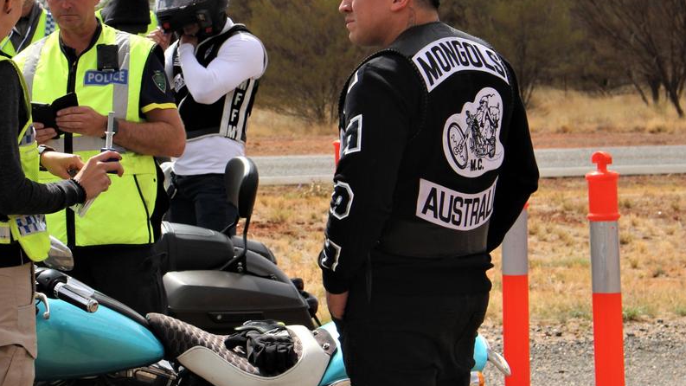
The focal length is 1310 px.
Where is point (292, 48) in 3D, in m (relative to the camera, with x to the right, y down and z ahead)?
(-1.34, -3.85, 34.79)

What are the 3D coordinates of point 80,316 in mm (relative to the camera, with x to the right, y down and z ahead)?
(-759, 357, 3747)

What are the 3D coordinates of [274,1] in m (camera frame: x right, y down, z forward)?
(-1.95, -5.45, 37.26)

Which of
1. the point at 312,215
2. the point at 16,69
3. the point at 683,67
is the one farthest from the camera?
the point at 683,67

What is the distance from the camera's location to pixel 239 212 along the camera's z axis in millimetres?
4966

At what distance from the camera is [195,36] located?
5.88 m

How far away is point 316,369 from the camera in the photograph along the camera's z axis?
4.00 metres

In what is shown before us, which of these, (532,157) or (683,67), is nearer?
(532,157)

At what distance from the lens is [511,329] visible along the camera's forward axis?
5.59 metres

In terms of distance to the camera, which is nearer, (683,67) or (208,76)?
(208,76)

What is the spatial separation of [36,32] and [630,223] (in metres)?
8.71

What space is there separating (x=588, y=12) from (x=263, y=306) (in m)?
35.8

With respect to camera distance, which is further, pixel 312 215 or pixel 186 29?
pixel 312 215

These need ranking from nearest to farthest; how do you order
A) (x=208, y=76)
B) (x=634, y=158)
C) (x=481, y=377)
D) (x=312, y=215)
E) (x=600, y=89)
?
(x=481, y=377)
(x=208, y=76)
(x=312, y=215)
(x=634, y=158)
(x=600, y=89)

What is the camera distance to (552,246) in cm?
1246

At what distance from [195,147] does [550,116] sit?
28660 mm

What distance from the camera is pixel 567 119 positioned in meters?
32.3

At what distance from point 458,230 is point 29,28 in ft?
11.5

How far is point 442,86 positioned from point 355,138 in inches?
10.8

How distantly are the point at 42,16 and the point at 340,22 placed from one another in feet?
92.9

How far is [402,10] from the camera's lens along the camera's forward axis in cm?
344

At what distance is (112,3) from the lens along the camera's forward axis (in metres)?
6.42

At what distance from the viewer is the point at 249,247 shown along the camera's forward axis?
5522mm
